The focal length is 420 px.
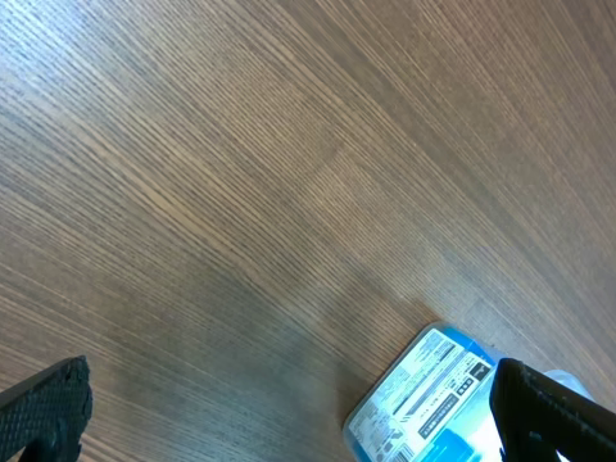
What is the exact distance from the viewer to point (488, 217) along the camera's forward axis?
0.986ft

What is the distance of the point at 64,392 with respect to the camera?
8.3 cm

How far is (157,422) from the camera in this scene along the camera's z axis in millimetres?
241

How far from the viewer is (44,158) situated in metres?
0.191

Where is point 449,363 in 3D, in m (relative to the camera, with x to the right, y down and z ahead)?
(0.092, 0.087, 0.275)

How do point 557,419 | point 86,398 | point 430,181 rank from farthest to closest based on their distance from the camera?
point 430,181 > point 86,398 > point 557,419

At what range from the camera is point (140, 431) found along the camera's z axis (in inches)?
9.39

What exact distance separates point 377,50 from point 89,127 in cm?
16.2

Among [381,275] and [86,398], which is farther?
[381,275]

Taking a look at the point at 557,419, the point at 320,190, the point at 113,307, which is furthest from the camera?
the point at 320,190

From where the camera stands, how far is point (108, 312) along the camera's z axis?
0.712 feet

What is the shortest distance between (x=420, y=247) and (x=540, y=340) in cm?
15.9

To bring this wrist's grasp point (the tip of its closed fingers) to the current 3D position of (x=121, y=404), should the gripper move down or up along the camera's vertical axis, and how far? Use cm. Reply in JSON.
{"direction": "down", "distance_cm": 6.4}

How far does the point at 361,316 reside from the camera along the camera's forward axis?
27.8 centimetres

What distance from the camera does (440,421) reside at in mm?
256

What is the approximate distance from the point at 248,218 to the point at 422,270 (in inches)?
5.08

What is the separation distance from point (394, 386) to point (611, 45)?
0.291 m

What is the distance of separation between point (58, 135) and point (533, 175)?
304 mm

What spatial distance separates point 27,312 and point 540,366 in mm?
381

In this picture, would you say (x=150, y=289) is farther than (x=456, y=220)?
No

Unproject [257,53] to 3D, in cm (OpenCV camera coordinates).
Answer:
(-2.7, -9.3, 21.7)

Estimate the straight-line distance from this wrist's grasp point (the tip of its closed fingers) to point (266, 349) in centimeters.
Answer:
16.8

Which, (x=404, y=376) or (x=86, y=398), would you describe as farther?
(x=404, y=376)

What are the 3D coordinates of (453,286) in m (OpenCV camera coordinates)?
(0.104, 0.040, 0.302)

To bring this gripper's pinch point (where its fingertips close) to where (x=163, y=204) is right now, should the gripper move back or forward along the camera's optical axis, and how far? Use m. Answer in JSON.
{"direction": "forward", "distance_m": 0.121}

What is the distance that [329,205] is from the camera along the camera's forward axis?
0.825 feet

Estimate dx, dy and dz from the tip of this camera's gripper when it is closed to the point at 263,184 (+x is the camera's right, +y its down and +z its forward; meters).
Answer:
(-0.021, -0.060, 0.138)
